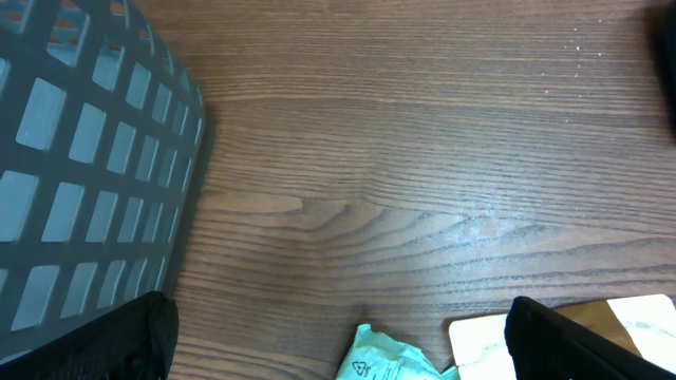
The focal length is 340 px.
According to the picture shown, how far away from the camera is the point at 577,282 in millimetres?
246

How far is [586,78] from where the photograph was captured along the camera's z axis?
271mm

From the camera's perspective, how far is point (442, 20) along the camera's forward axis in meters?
0.29

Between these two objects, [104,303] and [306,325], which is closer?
[104,303]

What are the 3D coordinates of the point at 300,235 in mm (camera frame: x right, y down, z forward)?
(-31, 37, 278)

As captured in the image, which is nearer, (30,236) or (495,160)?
(30,236)

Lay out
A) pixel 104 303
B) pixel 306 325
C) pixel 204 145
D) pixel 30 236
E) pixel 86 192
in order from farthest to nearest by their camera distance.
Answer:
pixel 204 145 → pixel 306 325 → pixel 104 303 → pixel 86 192 → pixel 30 236

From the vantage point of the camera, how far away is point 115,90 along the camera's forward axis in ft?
0.54

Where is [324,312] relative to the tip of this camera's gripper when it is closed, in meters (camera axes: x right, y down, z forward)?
(-0.010, 0.061, 0.169)

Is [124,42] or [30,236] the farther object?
[124,42]

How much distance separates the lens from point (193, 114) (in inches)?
9.53

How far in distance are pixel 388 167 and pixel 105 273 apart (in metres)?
0.20

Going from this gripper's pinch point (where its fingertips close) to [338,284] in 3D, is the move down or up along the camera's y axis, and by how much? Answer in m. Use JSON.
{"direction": "down", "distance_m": 0.039}

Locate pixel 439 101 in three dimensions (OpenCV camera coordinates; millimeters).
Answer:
(84, -73, 283)

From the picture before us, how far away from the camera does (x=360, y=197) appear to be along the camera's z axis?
27.7cm

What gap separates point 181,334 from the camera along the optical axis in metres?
0.28

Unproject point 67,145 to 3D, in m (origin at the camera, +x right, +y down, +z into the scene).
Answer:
(-0.115, -0.019, 0.143)

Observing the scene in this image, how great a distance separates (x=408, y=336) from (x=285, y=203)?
0.459 ft

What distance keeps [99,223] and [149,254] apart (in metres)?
0.05

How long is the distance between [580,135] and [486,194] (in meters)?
0.09

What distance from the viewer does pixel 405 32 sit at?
29.8 cm

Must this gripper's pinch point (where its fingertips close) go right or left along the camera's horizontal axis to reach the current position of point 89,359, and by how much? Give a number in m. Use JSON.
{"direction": "left", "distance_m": 0.047}

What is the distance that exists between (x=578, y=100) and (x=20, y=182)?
34.6cm

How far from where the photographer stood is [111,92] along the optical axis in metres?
0.16

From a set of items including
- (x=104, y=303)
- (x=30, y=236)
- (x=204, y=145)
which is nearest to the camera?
(x=30, y=236)

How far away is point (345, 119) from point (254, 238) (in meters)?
0.12

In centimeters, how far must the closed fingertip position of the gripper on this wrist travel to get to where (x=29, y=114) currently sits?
13.3
